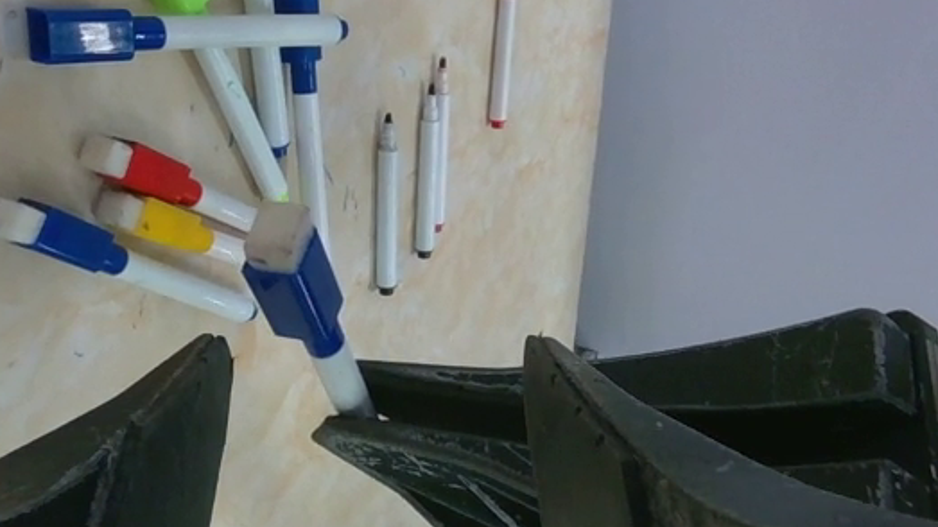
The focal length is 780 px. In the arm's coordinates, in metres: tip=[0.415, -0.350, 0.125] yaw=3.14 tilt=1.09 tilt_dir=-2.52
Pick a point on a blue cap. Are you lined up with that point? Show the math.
Blue cap: at (72, 241)
Spot straight below the gripper: (284, 324)
Gap right in the image ≈ 0.003 m
Gap up in the image ≈ 0.005 m
Image right, in the arm's axes = (cos(yaw), sin(yaw)) = (cos(3.14), sin(3.14)) = (-1.000, 0.002)
Image up, in the arm's axes = (-sin(yaw), cos(yaw)) = (-0.002, -1.000)
Move = gap right × image right + gap up × image up = 0.003 × (-1.000, 0.002) + 0.005 × (-0.002, -1.000) = (-0.003, -0.005) m
Goal = tip + move = (0.415, -0.350) + (-0.003, -0.005) = (0.412, -0.355) m
Distance to move = √((-0.003)² + (-0.005)²) = 0.006 m
Lined up (within 0.02 m)? 0.006 < 0.02, so yes
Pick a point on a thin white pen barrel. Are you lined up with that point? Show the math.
Thin white pen barrel: at (216, 61)
Spot straight below the gripper: (284, 324)
Gap right in the image ≈ 0.062 m, after correcting for the viewing angle (in raw pixels, the point is left of the landing spot)
Gap up in the image ≈ 0.045 m
Image right, in the arm's axes = (cos(yaw), sin(yaw)) = (cos(3.14), sin(3.14)) = (-1.000, 0.002)
Image up, in the arm's axes = (-sin(yaw), cos(yaw)) = (-0.002, -1.000)
Move = gap right × image right + gap up × image up = 0.062 × (-1.000, 0.002) + 0.045 × (-0.002, -1.000) = (-0.062, -0.045) m
Goal = tip + move = (0.415, -0.350) + (-0.062, -0.045) = (0.353, -0.395) m
Distance to move = √((-0.062)² + (-0.045)²) = 0.077 m
Lined up (within 0.02 m)? 0.077 ≥ 0.02, so no
